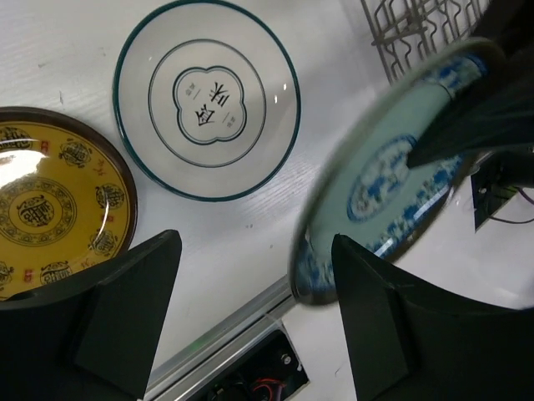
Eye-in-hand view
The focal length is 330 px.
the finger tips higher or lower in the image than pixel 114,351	higher
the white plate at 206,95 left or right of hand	left
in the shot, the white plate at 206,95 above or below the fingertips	above
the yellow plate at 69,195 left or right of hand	left
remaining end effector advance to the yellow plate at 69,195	89 mm
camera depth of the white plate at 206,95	308 mm
